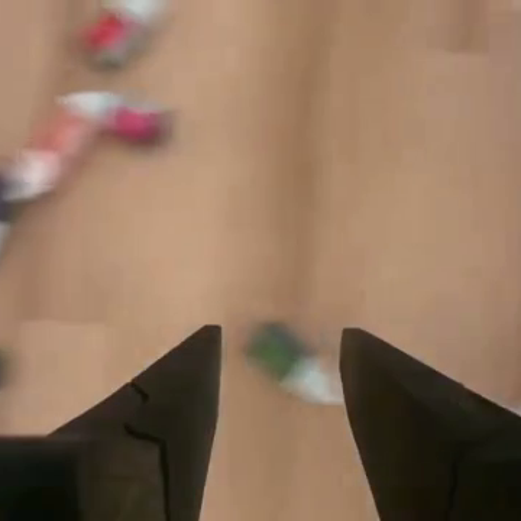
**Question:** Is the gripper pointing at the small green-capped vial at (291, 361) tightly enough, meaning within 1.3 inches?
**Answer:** No

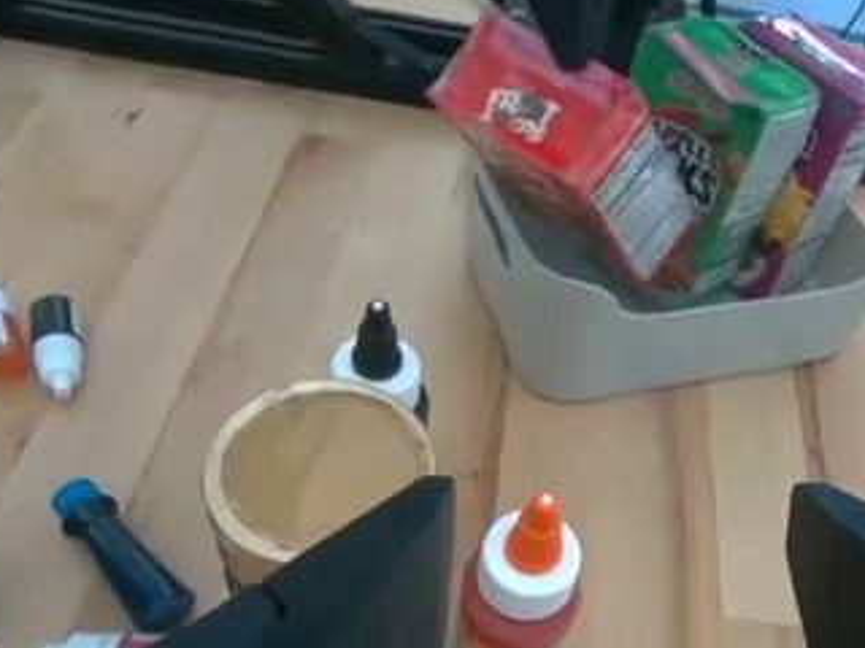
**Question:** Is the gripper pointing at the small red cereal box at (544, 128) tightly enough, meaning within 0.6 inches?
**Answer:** No

